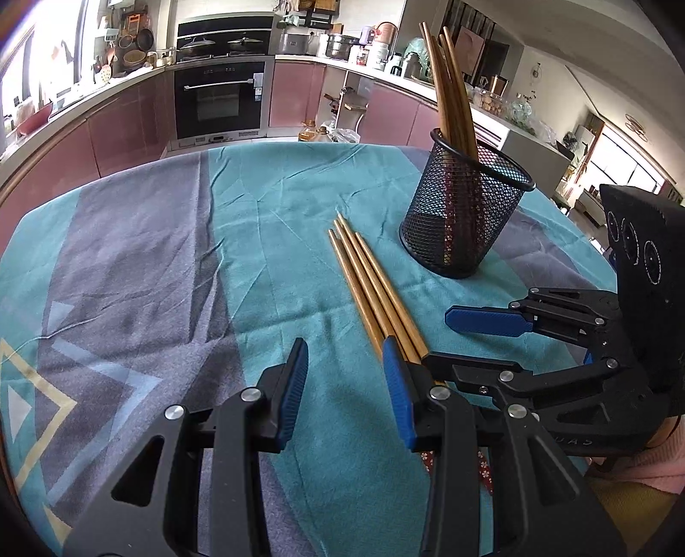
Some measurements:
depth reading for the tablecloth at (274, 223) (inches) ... 8.0
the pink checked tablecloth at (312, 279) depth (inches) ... Not visible.
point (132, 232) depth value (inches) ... 6.5
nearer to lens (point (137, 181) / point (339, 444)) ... point (339, 444)
